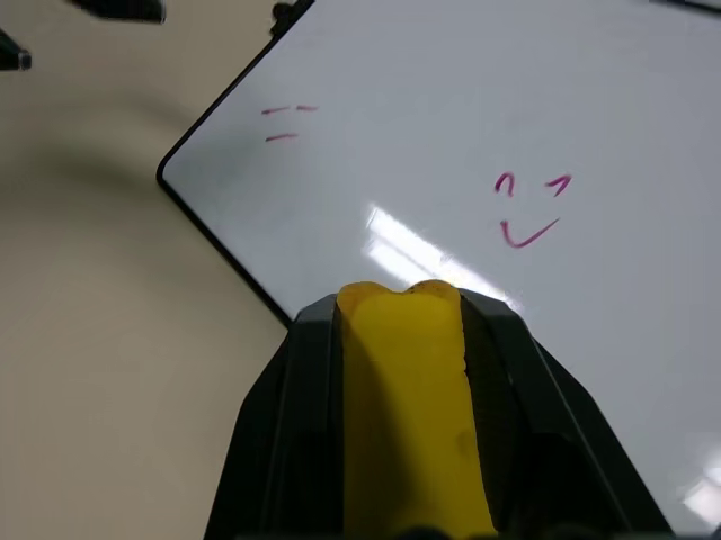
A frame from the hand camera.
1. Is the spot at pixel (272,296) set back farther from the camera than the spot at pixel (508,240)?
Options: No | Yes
Yes
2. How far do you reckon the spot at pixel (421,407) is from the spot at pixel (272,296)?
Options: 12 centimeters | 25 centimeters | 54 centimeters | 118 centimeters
12 centimeters
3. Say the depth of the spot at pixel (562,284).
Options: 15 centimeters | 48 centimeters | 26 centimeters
15 centimeters
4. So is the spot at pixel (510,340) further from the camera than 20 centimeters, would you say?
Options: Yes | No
No
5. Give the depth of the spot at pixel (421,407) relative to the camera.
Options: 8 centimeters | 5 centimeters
8 centimeters
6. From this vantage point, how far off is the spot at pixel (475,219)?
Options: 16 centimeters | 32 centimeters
16 centimeters
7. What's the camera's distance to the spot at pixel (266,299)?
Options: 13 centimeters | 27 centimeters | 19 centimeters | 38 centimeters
19 centimeters
